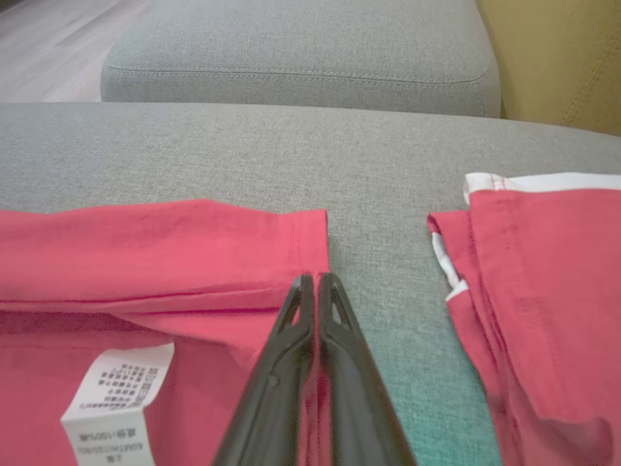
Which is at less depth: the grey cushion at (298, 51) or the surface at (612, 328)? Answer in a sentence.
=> I'd say the surface at (612, 328).
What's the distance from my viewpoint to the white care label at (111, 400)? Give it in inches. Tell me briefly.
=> 3.6 inches, roughly.
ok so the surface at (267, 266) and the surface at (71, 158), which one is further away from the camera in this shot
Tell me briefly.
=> The surface at (71, 158), by depth.
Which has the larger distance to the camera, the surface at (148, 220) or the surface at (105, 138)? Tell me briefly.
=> The surface at (105, 138), I'd say.
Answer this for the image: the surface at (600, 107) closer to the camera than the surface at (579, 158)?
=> nope
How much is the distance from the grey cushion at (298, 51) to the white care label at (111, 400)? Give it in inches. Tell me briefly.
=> 16.0 inches or so.
